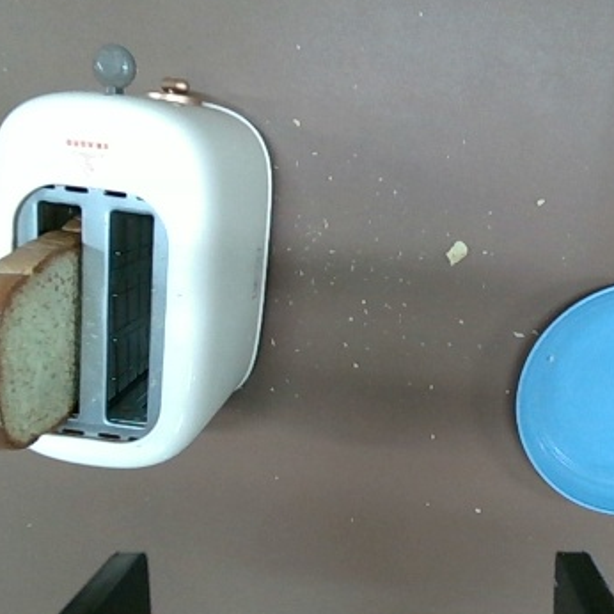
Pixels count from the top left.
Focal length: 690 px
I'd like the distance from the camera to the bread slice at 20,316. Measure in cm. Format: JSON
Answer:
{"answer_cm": 34.2}
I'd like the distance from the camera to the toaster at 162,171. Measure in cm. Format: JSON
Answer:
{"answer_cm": 37.2}
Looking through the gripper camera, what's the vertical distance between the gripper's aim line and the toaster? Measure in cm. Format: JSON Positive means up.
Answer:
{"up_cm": 11.8}
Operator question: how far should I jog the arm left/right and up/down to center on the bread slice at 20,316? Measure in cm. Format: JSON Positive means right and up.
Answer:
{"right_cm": -17.9, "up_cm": 4.2}
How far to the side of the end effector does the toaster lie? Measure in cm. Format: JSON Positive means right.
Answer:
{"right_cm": -11.8}
